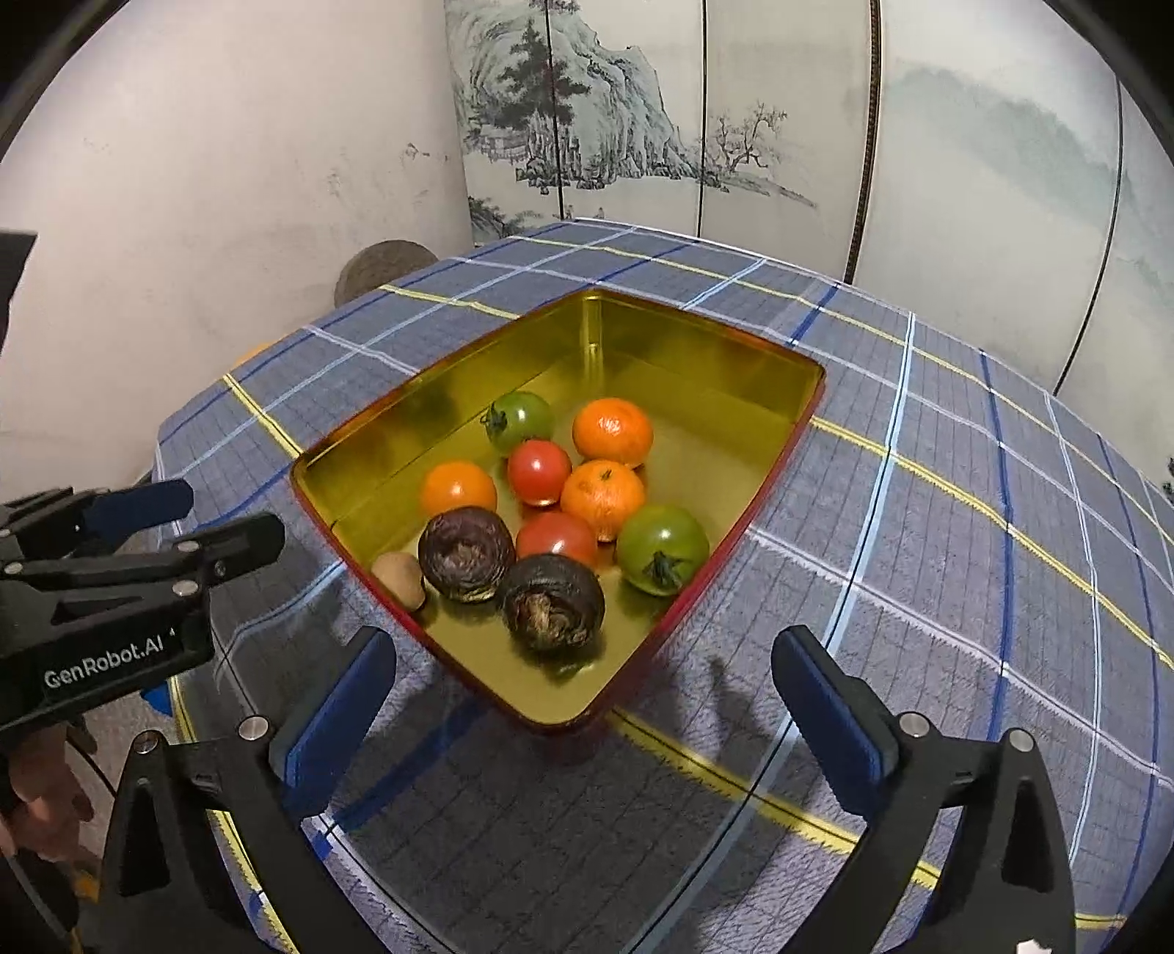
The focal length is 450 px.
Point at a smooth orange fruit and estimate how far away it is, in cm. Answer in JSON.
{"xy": [609, 428], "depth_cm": 21.6}
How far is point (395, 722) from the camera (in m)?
0.15
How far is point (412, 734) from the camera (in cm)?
14.7
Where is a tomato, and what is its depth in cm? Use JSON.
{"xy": [662, 548], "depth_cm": 16.6}
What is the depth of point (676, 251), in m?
0.51
